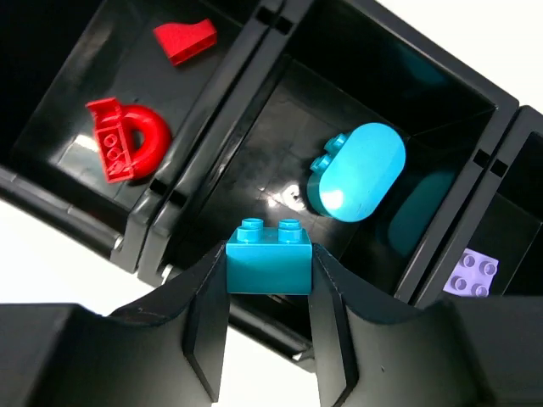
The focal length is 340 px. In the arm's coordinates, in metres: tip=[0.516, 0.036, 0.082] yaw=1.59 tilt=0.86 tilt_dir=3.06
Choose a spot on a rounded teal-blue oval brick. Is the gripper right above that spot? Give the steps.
Rounded teal-blue oval brick: pixel (361, 170)
Spot straight below the gripper: (268, 248)
Gap right in the image ≈ 0.057 m
Gap up in the image ≈ 0.039 m
Image right, in the arm's axes = (cos(yaw), sin(yaw)) = (cos(1.59), sin(1.59)) = (-0.019, 1.000)
Image up, in the arm's axes = (-sin(yaw), cos(yaw)) = (-1.000, -0.019)
Move = gap right × image right + gap up × image up = 0.057 × (-0.019, 1.000) + 0.039 × (-1.000, -0.019) = (-0.040, 0.056) m
Target = tip + move = (0.516, 0.036) + (-0.040, 0.056) = (0.476, 0.092) m
Length of the move = √((-0.040)² + 0.056²) = 0.069 m
Lined up (within 0.02 m)? 0.069 ≥ 0.02, so no
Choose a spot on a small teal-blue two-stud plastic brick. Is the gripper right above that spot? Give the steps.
Small teal-blue two-stud plastic brick: pixel (267, 270)
Spot straight below the gripper: (268, 248)
Gap right in the image ≈ -0.002 m
Gap up in the image ≈ -0.005 m
Image right, in the arm's axes = (cos(yaw), sin(yaw)) = (cos(1.59), sin(1.59)) = (-0.019, 1.000)
Image up, in the arm's axes = (-sin(yaw), cos(yaw)) = (-1.000, -0.019)
Move = gap right × image right + gap up × image up = -0.002 × (-0.019, 1.000) + (-0.005) × (-1.000, -0.019) = (0.005, -0.002) m
Target = tip + move = (0.516, 0.036) + (0.005, -0.002) = (0.521, 0.034) m
Length of the move = √(0.005² + (-0.002)²) = 0.005 m
Lined up (within 0.02 m)? 0.005 < 0.02, so yes
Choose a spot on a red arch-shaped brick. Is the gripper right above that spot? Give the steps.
Red arch-shaped brick: pixel (128, 138)
Spot straight below the gripper: (268, 248)
Gap right in the image ≈ -0.078 m
Gap up in the image ≈ 0.060 m
Image right, in the arm's axes = (cos(yaw), sin(yaw)) = (cos(1.59), sin(1.59)) = (-0.019, 1.000)
Image up, in the arm's axes = (-sin(yaw), cos(yaw)) = (-1.000, -0.019)
Move = gap right × image right + gap up × image up = -0.078 × (-0.019, 1.000) + 0.060 × (-1.000, -0.019) = (-0.059, -0.079) m
Target = tip + move = (0.516, 0.036) + (-0.059, -0.079) = (0.457, -0.043) m
Length of the move = √((-0.059)² + (-0.079)²) = 0.099 m
Lined up (within 0.02 m)? 0.099 ≥ 0.02, so no
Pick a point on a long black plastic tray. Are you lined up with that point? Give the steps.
Long black plastic tray: pixel (219, 120)
Spot straight below the gripper: (268, 248)
Gap right in the image ≈ -0.021 m
Gap up in the image ≈ 0.056 m
Image right, in the arm's axes = (cos(yaw), sin(yaw)) = (cos(1.59), sin(1.59)) = (-0.019, 1.000)
Image up, in the arm's axes = (-sin(yaw), cos(yaw)) = (-1.000, -0.019)
Move = gap right × image right + gap up × image up = -0.021 × (-0.019, 1.000) + 0.056 × (-1.000, -0.019) = (-0.056, -0.022) m
Target = tip + move = (0.516, 0.036) + (-0.056, -0.022) = (0.460, 0.014) m
Length of the move = √((-0.056)² + (-0.022)²) = 0.060 m
Lined up (within 0.02 m)? 0.060 ≥ 0.02, so no
